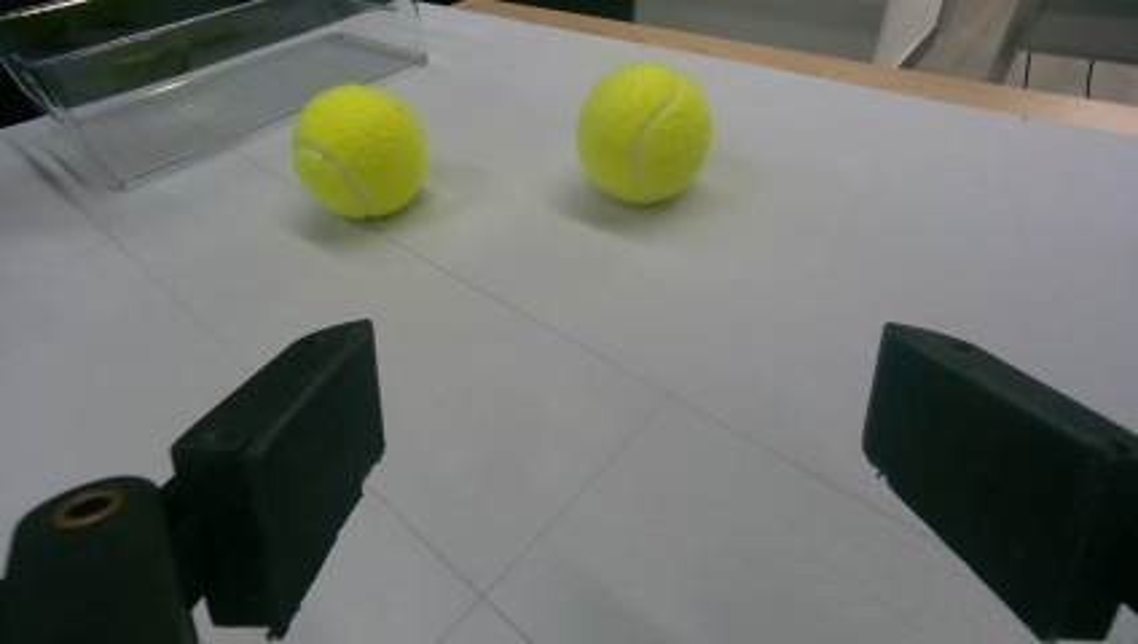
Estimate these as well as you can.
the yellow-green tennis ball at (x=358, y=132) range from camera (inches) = 10.8
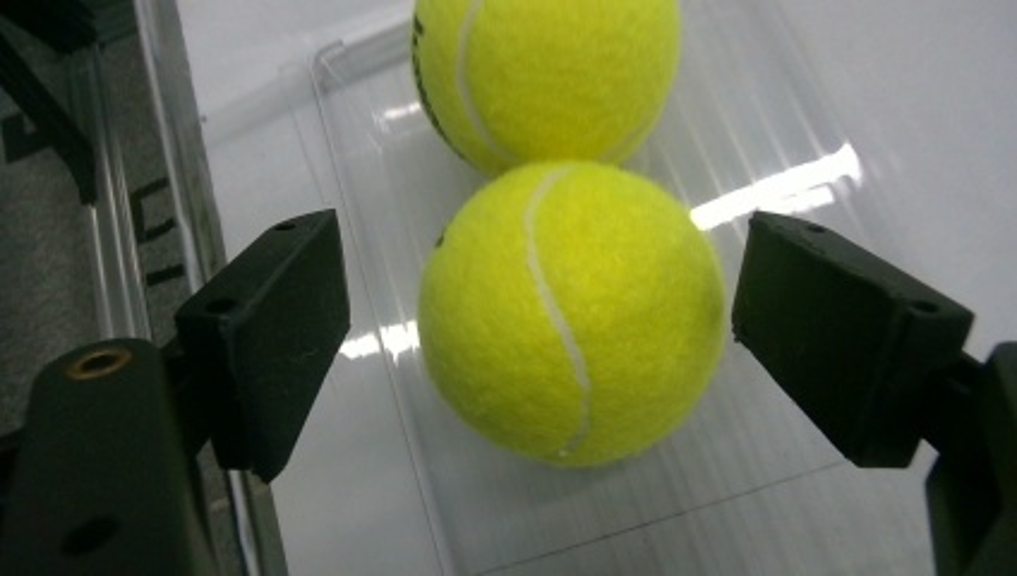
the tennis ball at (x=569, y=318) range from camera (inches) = 3.6
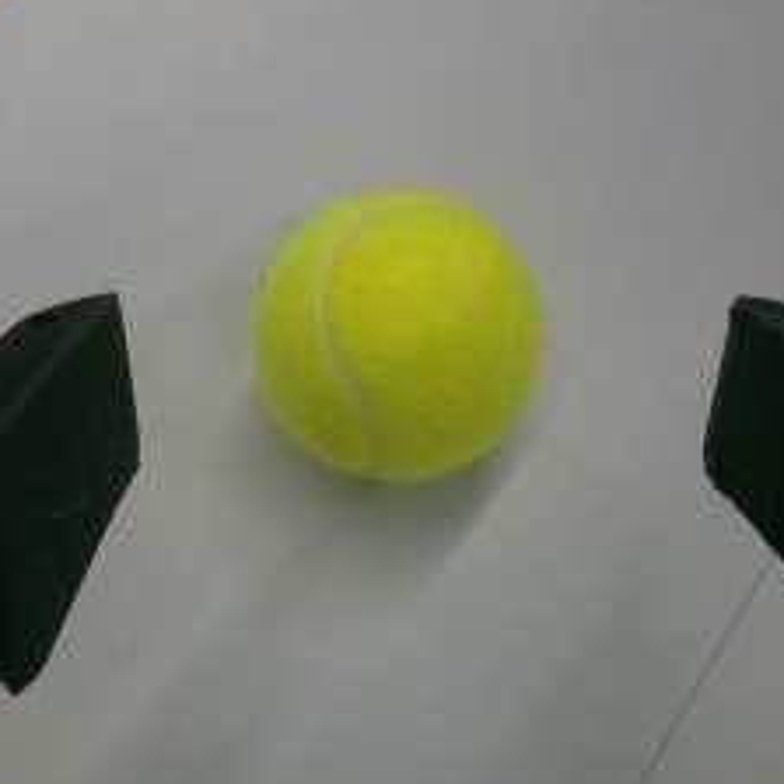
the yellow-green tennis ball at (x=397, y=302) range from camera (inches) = 5.8
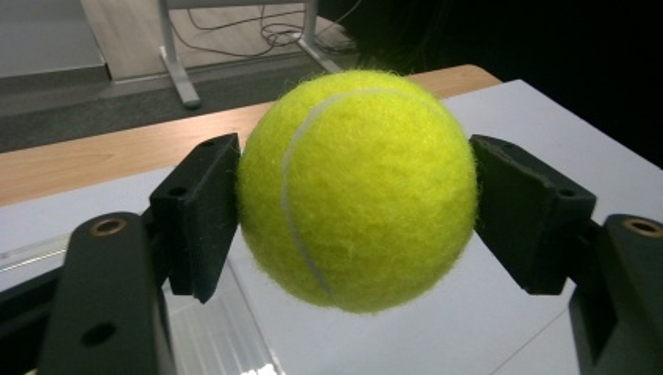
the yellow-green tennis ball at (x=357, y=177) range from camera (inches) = 3.2
